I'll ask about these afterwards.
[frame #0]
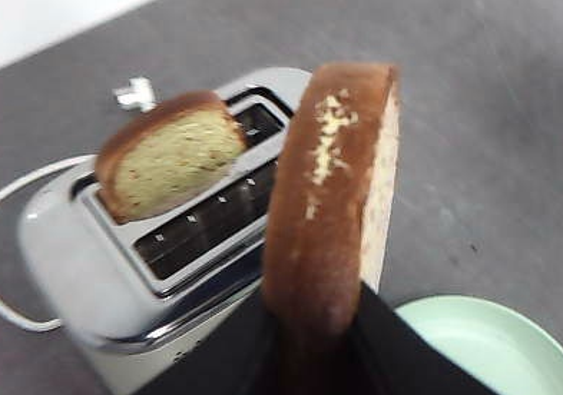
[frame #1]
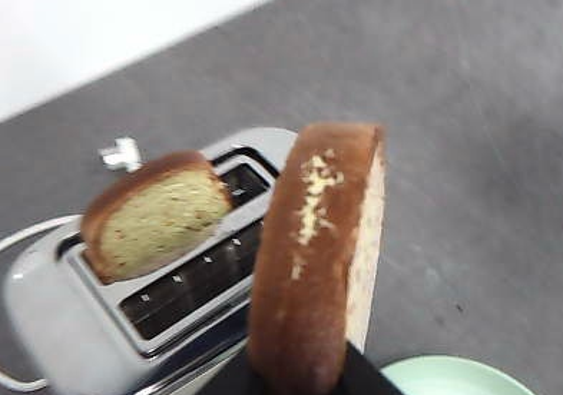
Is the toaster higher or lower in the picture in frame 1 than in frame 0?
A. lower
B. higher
A.
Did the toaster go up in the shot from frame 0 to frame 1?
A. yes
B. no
B.
